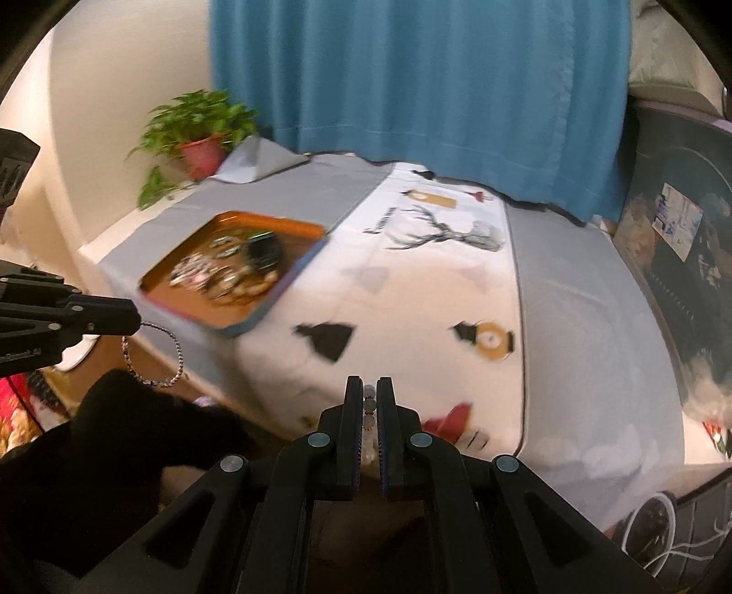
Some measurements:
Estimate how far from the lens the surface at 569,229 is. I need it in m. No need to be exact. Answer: 0.57 m
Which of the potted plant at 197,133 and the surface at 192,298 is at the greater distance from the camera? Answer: the potted plant at 197,133
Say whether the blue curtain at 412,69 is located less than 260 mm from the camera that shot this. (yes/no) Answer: no
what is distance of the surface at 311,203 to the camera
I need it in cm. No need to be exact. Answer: 56 cm
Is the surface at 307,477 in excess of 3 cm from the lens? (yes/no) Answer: yes
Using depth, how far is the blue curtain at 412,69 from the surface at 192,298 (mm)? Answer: 739 mm
